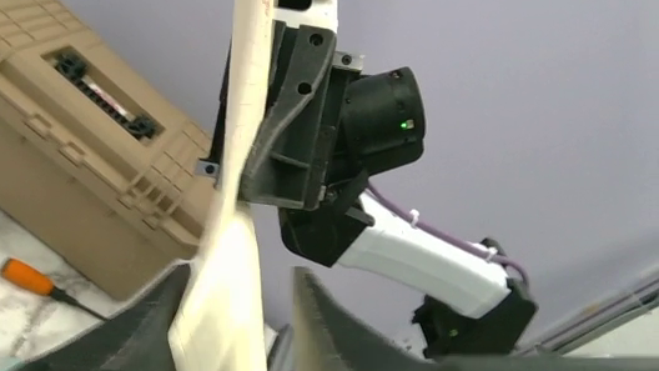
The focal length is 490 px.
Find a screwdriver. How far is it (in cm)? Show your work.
Position in the image: (16, 271)
Opposite edges: (2, 265), (96, 312)
Size in pixels = √((96 - 2)² + (312 - 265)²) = 105 px
Physical size ≈ 13.9 cm
Distance from the camera = focal length × physical size / size in pixels = 490 × 13.9 / 105 = 64.9 cm
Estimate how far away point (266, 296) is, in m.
0.979
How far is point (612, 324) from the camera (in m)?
0.780
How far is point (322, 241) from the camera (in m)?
0.402
